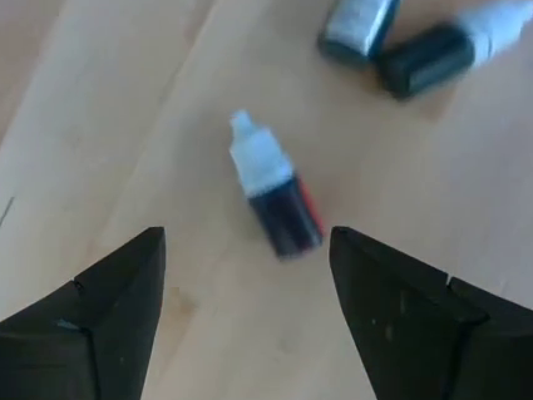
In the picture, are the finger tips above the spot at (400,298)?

Yes.

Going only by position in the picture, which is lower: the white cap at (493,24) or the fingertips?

The fingertips.

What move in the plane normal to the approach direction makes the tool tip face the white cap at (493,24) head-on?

Right: 7.4 cm; up: 5.7 cm.

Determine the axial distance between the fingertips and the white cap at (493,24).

~3.6 cm.

